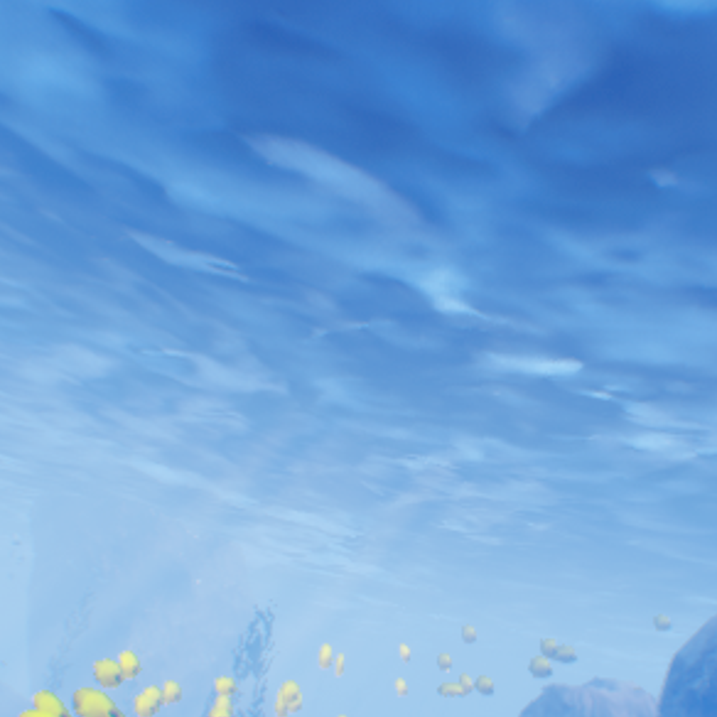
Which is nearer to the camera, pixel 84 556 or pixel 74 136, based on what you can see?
pixel 74 136

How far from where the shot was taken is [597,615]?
43568 millimetres

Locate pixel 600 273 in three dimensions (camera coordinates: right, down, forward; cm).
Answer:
(421, -136, 1366)

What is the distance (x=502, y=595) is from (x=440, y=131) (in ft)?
121

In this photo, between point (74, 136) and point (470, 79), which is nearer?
point (470, 79)

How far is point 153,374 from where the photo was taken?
74.6 ft

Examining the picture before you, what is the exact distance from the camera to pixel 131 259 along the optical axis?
1704 cm

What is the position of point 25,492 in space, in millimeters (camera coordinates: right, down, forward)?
(-17298, 7413, 42669)

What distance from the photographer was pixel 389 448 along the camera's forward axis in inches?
952

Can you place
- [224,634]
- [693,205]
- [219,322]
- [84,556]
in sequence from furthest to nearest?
[224,634]
[84,556]
[219,322]
[693,205]

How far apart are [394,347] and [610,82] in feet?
28.5

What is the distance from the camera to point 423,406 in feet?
67.6

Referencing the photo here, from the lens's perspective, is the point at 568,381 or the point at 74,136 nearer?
the point at 74,136

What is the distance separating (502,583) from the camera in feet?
132

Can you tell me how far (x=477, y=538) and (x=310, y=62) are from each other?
81.4ft

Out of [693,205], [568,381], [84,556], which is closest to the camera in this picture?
[693,205]

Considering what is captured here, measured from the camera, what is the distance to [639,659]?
58.2 meters

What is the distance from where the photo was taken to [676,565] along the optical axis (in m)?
29.9

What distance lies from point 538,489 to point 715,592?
14.4 meters

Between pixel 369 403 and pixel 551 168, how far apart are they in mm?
10616

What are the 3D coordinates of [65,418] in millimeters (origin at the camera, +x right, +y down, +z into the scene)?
(-10035, 2370, 28511)

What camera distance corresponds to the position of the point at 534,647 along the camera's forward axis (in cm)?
6360

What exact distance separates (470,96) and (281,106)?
8.98 ft
